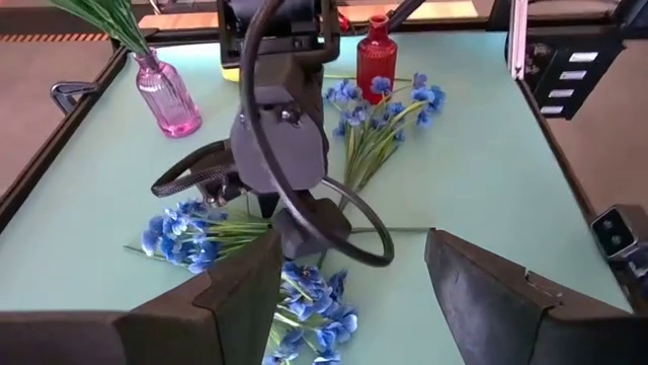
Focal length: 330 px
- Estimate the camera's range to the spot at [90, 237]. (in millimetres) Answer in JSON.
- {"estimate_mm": 406}
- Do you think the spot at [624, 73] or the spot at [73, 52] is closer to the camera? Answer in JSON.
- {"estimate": "spot at [624, 73]"}
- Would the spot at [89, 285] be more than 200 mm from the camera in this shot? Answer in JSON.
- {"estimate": true}
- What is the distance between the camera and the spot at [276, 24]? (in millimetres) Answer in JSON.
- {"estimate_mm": 214}
